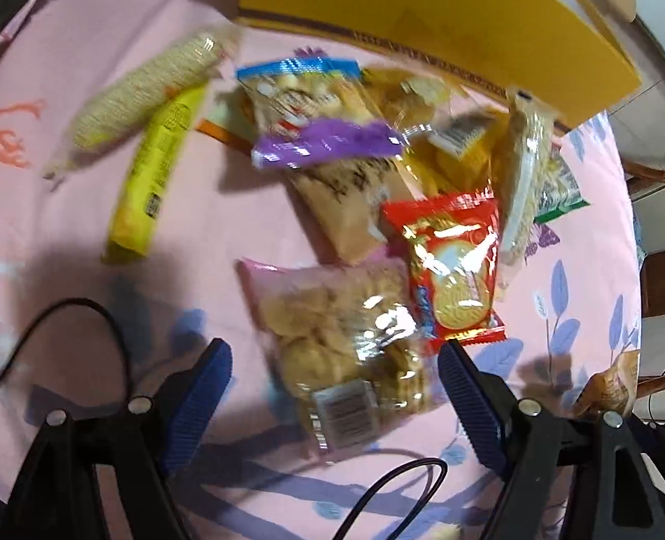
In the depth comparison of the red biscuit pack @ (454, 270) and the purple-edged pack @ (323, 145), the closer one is the purple-edged pack.
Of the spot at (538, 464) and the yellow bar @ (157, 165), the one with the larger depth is the yellow bar @ (157, 165).
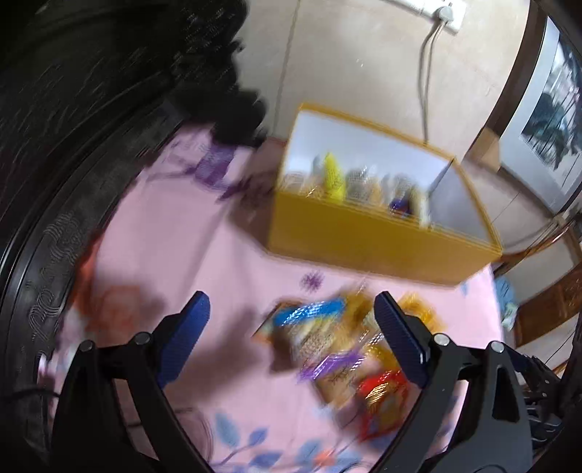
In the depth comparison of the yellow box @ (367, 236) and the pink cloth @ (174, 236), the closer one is the yellow box.
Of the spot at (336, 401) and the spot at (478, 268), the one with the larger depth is the spot at (478, 268).
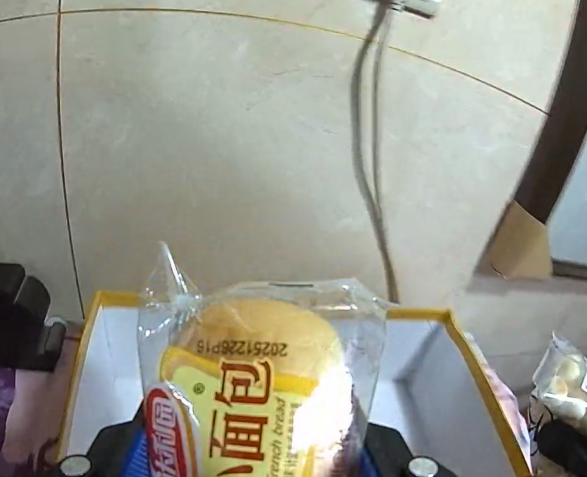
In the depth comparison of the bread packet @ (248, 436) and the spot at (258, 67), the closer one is the bread packet @ (248, 436).
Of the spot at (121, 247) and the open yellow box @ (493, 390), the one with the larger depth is the spot at (121, 247).
